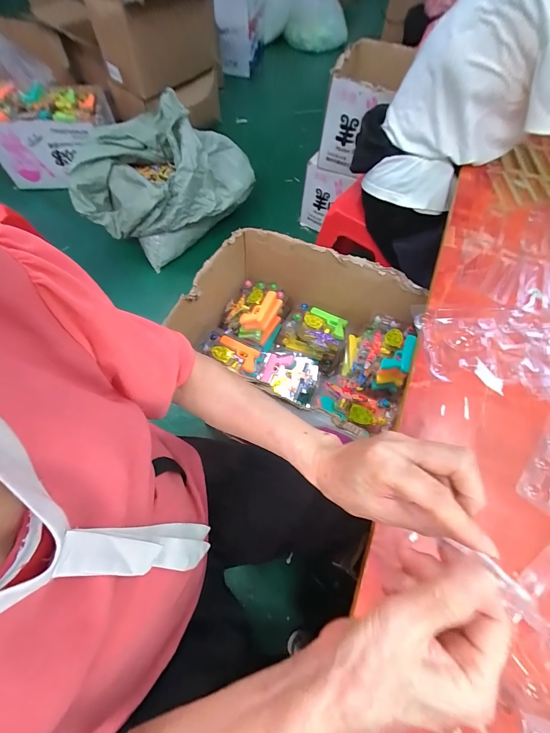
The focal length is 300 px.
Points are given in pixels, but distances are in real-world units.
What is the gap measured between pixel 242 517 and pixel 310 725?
287 millimetres

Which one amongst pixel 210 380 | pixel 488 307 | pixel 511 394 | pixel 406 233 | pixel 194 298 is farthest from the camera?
pixel 406 233

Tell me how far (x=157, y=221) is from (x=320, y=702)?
5.015ft

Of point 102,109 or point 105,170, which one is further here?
point 102,109

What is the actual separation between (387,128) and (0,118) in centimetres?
187.3

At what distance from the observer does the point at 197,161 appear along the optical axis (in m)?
1.253

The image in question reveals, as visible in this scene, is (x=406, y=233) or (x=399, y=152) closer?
(x=399, y=152)

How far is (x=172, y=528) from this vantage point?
0.325 m

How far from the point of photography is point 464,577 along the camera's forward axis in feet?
0.561

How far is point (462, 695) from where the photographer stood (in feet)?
0.527

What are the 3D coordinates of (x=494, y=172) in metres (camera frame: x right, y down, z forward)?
(0.501, -0.442, 0.685)

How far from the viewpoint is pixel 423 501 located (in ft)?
0.641

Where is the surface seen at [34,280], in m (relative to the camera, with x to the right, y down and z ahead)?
(-0.157, -0.056, 0.196)

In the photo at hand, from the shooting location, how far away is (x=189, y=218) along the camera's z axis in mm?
1335

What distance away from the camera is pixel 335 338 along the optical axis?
812 millimetres

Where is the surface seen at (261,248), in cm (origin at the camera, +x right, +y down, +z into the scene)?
(-3.6, -31.6, 80.4)

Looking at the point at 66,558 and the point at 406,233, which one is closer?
the point at 66,558

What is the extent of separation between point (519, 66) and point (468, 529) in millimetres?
777

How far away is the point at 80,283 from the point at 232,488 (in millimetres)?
355

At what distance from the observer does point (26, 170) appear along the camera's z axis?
156.7 cm

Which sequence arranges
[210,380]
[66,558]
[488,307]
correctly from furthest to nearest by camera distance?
[488,307], [210,380], [66,558]

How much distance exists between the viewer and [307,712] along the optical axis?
0.172 meters

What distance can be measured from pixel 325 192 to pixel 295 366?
0.970m
